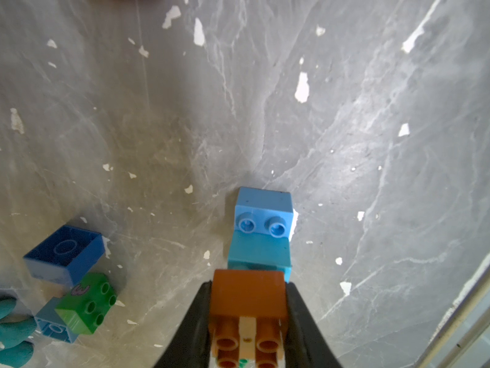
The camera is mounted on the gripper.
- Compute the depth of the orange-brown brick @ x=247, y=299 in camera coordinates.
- The orange-brown brick @ x=247, y=299 sits 8.0 cm from the camera.
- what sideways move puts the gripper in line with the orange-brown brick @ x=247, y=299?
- Measured sideways from the fingers, the position of the orange-brown brick @ x=247, y=299 is 0.2 cm right.
